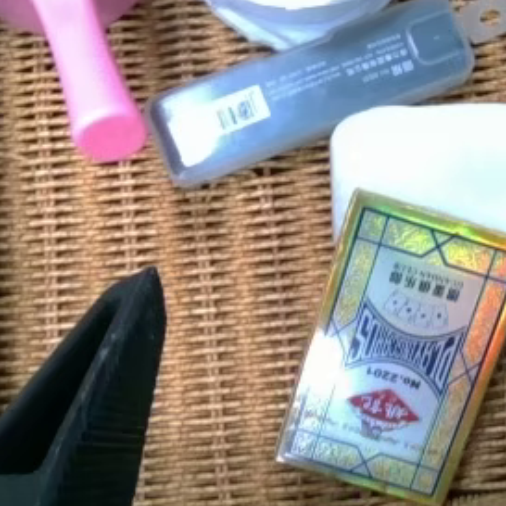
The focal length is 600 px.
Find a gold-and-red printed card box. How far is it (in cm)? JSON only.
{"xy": [408, 347], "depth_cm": 21.1}
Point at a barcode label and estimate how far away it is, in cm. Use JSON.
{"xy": [241, 110], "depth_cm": 22.8}
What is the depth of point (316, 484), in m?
0.23
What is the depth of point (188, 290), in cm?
23.7
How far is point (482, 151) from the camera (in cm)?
21.4
